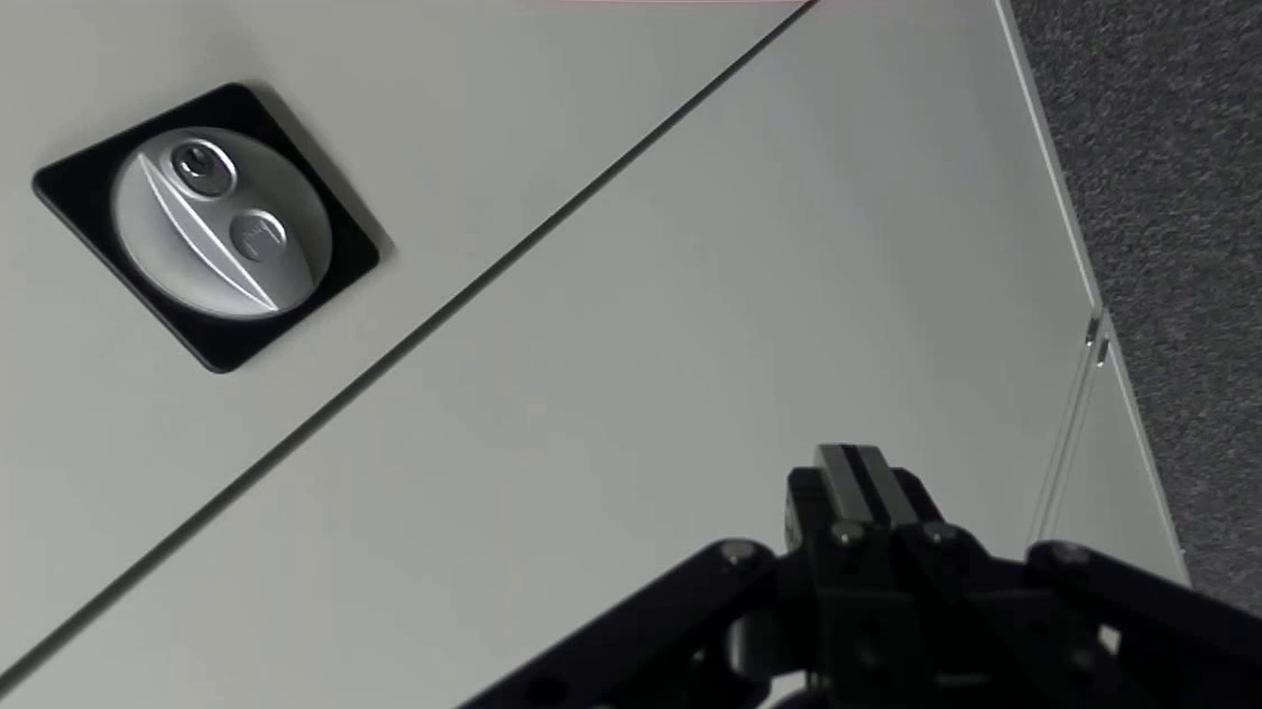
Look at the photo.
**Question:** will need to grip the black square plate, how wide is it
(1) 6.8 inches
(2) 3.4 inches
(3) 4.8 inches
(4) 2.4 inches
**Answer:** (2) 3.4 inches

